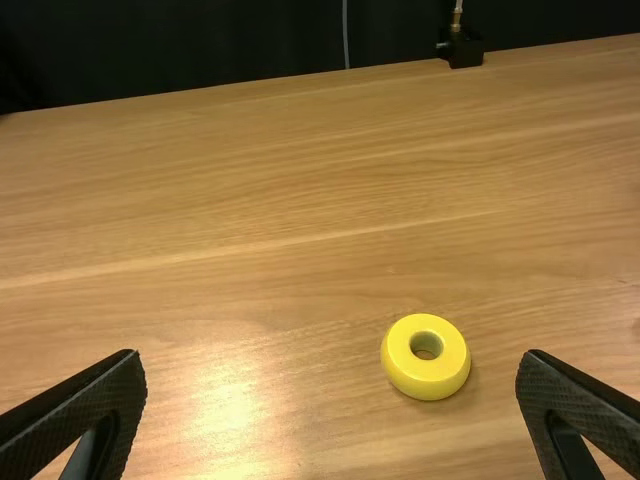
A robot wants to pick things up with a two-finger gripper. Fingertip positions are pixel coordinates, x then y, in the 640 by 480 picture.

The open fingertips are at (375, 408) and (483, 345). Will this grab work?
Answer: Yes

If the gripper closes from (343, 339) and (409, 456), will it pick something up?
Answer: No

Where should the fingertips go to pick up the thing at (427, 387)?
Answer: [[363, 348], [488, 381]]

